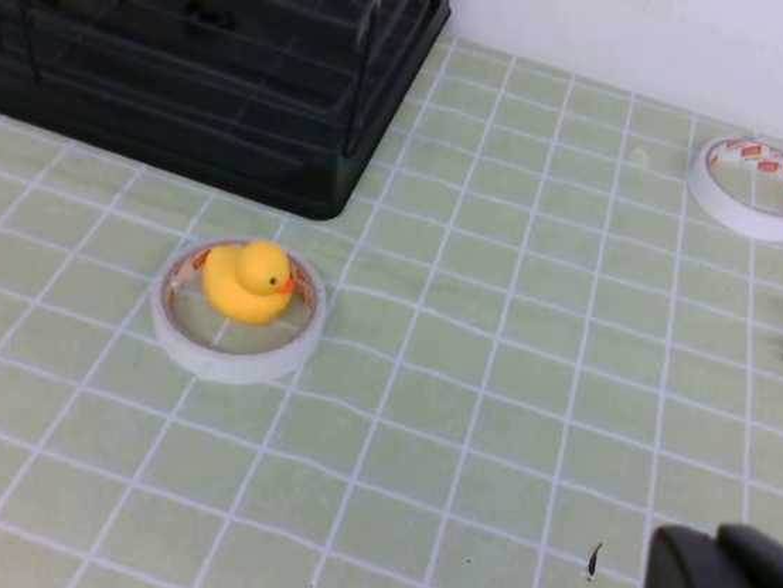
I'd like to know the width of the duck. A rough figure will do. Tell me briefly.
About 5 centimetres across.
